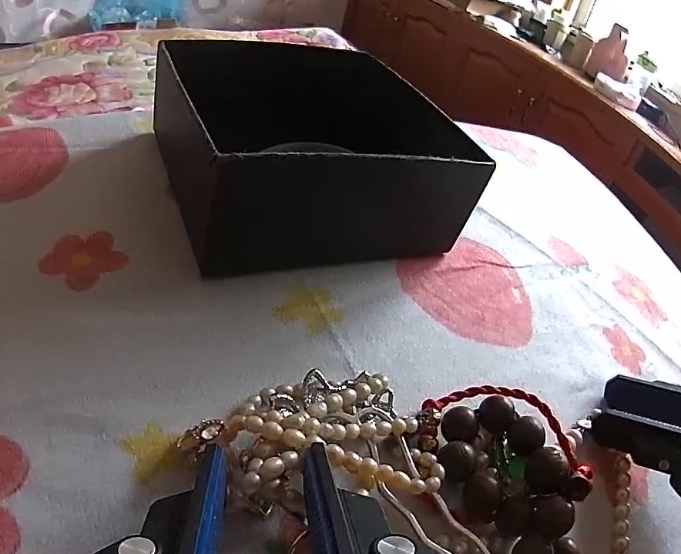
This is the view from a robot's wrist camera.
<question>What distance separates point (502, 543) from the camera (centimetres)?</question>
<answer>13 cm.</answer>
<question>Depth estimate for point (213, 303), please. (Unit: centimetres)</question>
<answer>Roughly 17 cm.</answer>
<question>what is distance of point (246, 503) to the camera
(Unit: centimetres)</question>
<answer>The depth is 12 cm.</answer>
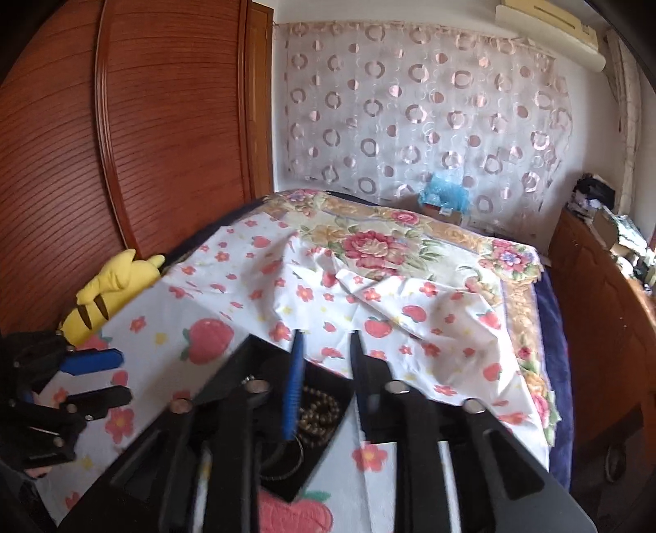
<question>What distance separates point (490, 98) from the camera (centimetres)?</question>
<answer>112 cm.</answer>
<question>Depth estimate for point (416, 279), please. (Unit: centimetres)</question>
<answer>Roughly 84 cm.</answer>
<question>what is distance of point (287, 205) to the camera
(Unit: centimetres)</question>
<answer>The depth is 122 cm.</answer>
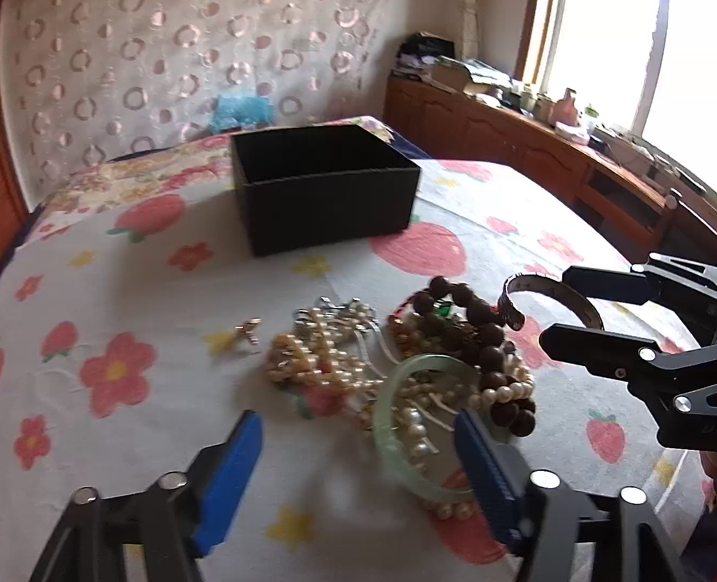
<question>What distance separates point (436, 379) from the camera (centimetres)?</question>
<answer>16 cm.</answer>
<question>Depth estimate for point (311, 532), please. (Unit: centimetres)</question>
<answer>Roughly 11 cm.</answer>
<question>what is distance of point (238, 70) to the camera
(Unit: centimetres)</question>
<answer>The depth is 158 cm.</answer>
